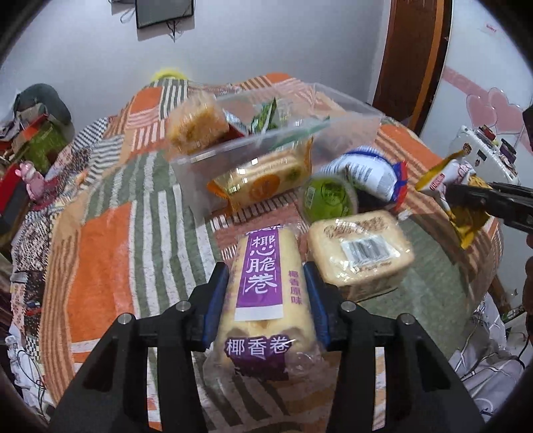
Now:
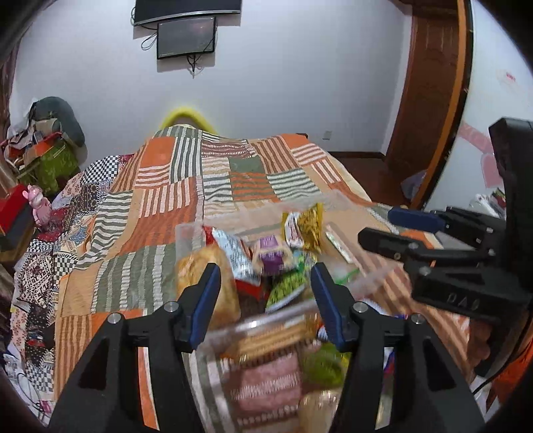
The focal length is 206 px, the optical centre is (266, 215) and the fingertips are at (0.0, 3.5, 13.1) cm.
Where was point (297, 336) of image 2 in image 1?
[290, 163]
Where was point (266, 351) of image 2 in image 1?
[258, 178]
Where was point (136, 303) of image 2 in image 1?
[126, 198]
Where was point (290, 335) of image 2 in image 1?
[282, 159]
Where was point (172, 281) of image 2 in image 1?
[163, 170]
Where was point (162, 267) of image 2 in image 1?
[153, 163]
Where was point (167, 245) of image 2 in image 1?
[159, 151]
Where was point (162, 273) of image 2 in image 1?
[153, 167]
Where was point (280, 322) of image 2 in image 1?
[270, 148]
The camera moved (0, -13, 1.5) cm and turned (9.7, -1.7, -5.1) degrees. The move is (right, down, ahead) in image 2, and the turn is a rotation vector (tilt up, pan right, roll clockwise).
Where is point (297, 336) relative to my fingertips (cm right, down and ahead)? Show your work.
Same point in image 1: (290, 163)
Lens distortion: too large to triangulate
Estimated depth ~ 17.0 cm
Right of the camera ~ 3.0 cm
Down from the camera ~ 11.5 cm
Offset = (right, down, depth) - fingertips = (3.0, 11.5, 17.0) - (0.0, 3.5, 13.1) = (3.0, 8.0, 3.9) cm
Would closing now pinch that exact spot? no
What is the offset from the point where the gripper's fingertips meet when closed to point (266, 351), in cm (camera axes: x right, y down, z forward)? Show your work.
Same point in image 1: (258, 178)
Lens distortion: too large to triangulate
Estimated depth ~ 16.1 cm
Right of the camera ~ 0.0 cm
Down from the camera ~ 12.7 cm
Offset = (right, down, depth) - fingertips = (0.0, 12.7, 16.1) - (0.0, 3.5, 13.1) = (0.0, 9.2, 3.0) cm
Would closing now pinch that exact spot? no
